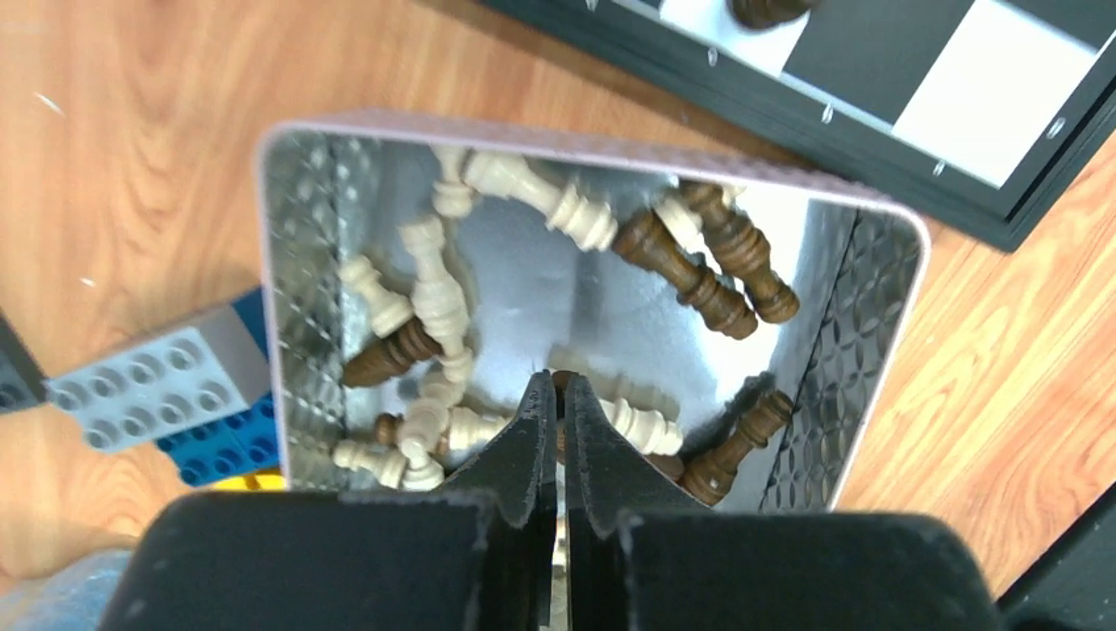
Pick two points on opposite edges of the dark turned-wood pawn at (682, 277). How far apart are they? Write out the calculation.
Physical span ~ 5.5 cm
Endpoints: (625, 224), (746, 337)
Span in the image = sqrt((746 - 625)**2 + (337 - 224)**2) = 166 px
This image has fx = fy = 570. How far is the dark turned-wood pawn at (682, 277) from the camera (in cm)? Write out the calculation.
Distance from the camera = focal length * physical span / span in the image = 570 * 5.5 / 166 = 18.9 cm
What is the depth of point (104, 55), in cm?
18.2
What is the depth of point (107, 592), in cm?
24.9
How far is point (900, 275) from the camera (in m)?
0.15
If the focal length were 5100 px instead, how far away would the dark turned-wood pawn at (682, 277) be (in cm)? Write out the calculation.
Distance from the camera = focal length * physical span / span in the image = 5100 * 5.5 / 166 = 169.0 cm
